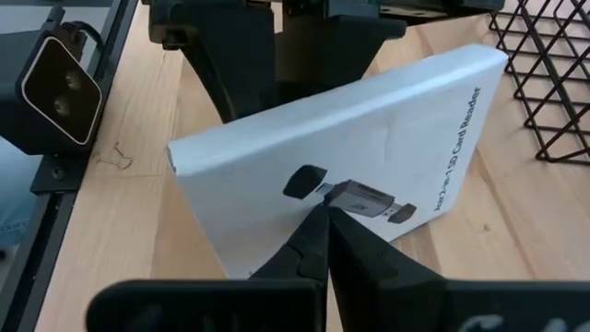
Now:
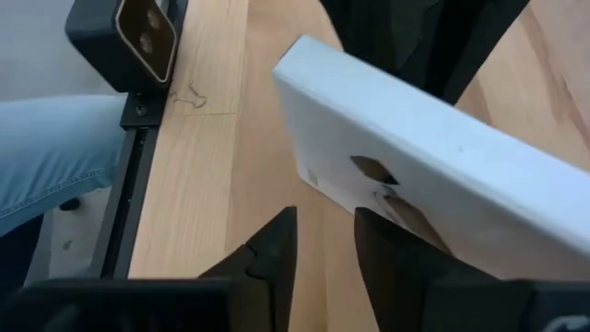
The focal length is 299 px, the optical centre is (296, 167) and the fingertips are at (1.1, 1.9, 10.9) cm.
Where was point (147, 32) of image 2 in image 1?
[63, 94]
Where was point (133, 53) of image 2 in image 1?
[43, 117]
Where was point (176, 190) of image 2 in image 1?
[92, 260]
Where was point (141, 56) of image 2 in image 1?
[53, 121]
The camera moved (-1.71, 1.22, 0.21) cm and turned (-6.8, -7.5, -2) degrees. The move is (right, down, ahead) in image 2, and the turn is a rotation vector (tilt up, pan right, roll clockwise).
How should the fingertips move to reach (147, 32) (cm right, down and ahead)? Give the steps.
Same point in image 1: (63, 94)
Lens distortion: small
Corrected for the turn = (63, 94) rotated by (6.8, 7.5, 2) degrees = (117, 56)
Shift in x = 117 − 147 = -30 px
Pixels from centre = 117 − 296 = -179 px
Depth = (focal length × move right − pixels from centre × move ahead) ÷ shift = (299 × (-1.71) − (-179) × 0.21) ÷ (-30) = (-511.29 − (-37.59)) ÷ (-30) = -473.7 ÷ (-30) = 15.8 cm
Right of the camera = (x − centre x) × depth ÷ focal length = (147 − 296) × 15.8 ÷ 299 = -7.9 cm
Down from the camera = (y − centre y) × depth ÷ focal length = (32 − 167) × 15.8 ÷ 299 = -7.1 cm
From the fingertips = (right, down, depth) − fingertips = (-7.9, -7.1, 15.8) − (1.1, 1.9, 10.9) = (-9.0, -9.0, 4.9) cm
Between the fingers? no
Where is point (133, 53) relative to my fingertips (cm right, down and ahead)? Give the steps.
Same point in image 1: (43, 117)
Lens distortion: small
Corrected for the turn = (43, 117) rotated by (6.8, 7.5, 2) degrees = (100, 78)
Shift in x = 100 − 133 = -33 px
Pixels from centre = 100 − 296 = -196 px
Depth = (focal length × move right − pixels from centre × move ahead) ÷ shift = (299 × (-1.71) − (-196) × 0.21) ÷ (-33) = (-511.29 − (-41.16)) ÷ (-33) = -470.13 ÷ (-33) = 14.2 cm
Right of the camera = (x − centre x) × depth ÷ focal length = (133 − 296) × 14.2 ÷ 299 = -7.7 cm
Down from the camera = (y − centre y) × depth ÷ focal length = (53 − 167) × 14.2 ÷ 299 = -5.4 cm
From the fingertips = (right, down, depth) − fingertips = (-7.7, -5.4, 14.2) − (1.1, 1.9, 10.9) = (-8.8, -7.3, 3.3) cm
Between the fingers? no
